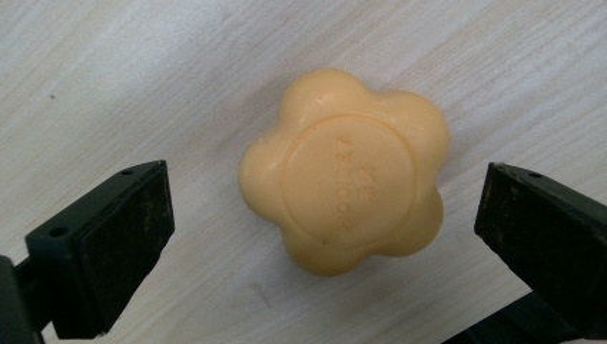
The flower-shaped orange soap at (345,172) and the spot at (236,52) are 6.5 centimetres apart.
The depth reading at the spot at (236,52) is 11.6 centimetres.
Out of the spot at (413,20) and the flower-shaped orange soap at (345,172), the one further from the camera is the spot at (413,20).
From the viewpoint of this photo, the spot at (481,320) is 13.6 centimetres away.
